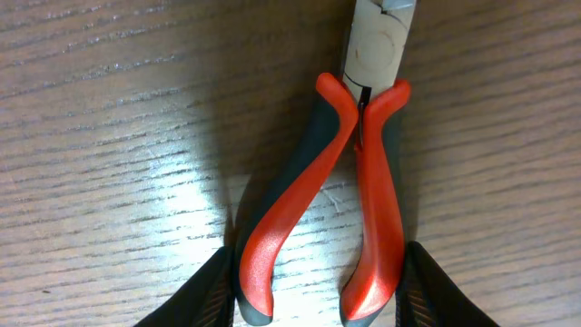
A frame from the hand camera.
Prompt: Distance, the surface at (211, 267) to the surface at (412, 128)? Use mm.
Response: 65 millimetres

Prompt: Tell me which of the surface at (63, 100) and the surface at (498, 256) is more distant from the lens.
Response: the surface at (498, 256)

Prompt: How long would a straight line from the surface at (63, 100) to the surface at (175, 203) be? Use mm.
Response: 40 millimetres

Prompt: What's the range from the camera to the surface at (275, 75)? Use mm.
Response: 75 millimetres

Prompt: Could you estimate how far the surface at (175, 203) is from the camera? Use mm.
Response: 90 millimetres

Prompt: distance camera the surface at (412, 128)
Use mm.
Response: 81 millimetres

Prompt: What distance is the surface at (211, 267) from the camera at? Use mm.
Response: 75 millimetres

